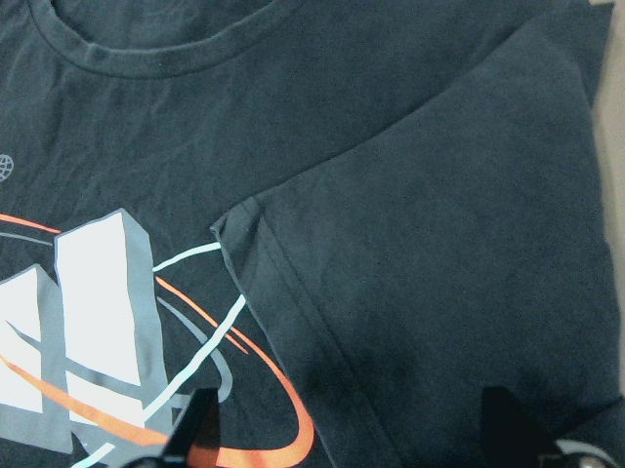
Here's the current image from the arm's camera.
Query: Let me check the distance from pixel [21, 177] to pixel [487, 85].
A) 21.6 inches
B) 14.1 inches
C) 6.0 inches
D) 9.2 inches
Result: D
Query: Is it pixel [487, 85] or pixel [587, 287] that's farther from the camera?
A) pixel [587, 287]
B) pixel [487, 85]
Result: B
Query: depth from camera for pixel [331, 31]
A) 38.5 inches
B) 18.8 inches
C) 9.1 inches
Result: C
Query: What distance separates pixel [33, 276] from pixel [508, 451]?
A) 15.8 inches
B) 8.3 inches
Result: B
Query: Does pixel [33, 276] or pixel [508, 451] sit farther from the camera?
A) pixel [508, 451]
B) pixel [33, 276]
Result: B
Query: Please report the distance between the lens and pixel [262, 157].
A) 50.2 inches
B) 27.7 inches
C) 15.3 inches
D) 8.4 inches
Result: D
Query: Estimate the true distance between pixel [262, 157] and pixel [331, 31].
A) 3.1 inches
B) 0.8 inches
C) 1.5 inches
D) 6.2 inches
Result: A
Query: What distance is pixel [21, 177] from the camera at?
A) 18.7 inches
B) 9.1 inches
Result: B
